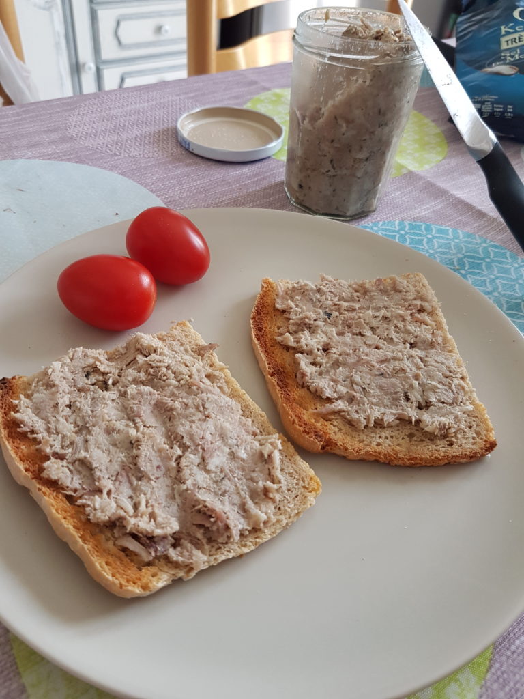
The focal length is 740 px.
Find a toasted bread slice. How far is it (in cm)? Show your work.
Position in the image: (368, 372)
Edges: (255, 302), (494, 447)
Size in the image = √((494 - 255)² + (447 - 302)²) = 280 px
True size ≈ 11.1 cm
Depth = focal length × true size / size in the image = 740 × 11.1 / 280 = 29.3 cm
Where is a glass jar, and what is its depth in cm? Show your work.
Position in the image: (347, 108)
Edges: (330, 215), (364, 9)
Size in the image = √((364 - 330)² + (215 - 9)²) = 209 px
True size ≈ 9.9 cm
Depth = focal length × true size / size in the image = 740 × 9.9 / 209 = 35.1 cm
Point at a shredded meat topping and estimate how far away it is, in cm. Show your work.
Position in the image: (152, 447)
Edges: (39, 374), (269, 519)
Size in the image = √((269 - 39)² + (519 - 374)²) = 272 px
True size ≈ 9.5 cm
Depth = focal length × true size / size in the image = 740 × 9.5 / 272 = 25.8 cm
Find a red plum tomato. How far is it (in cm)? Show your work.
Position in the image: (108, 291)
Edges: (58, 282), (155, 300)
Size in the image = √((155 - 58)² + (300 - 282)²) = 99 px
True size ≈ 4.0 cm
Depth = focal length × true size / size in the image = 740 × 4.0 / 99 = 29.9 cm
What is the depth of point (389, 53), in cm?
32.9
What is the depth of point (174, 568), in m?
0.23
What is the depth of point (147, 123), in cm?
46.2
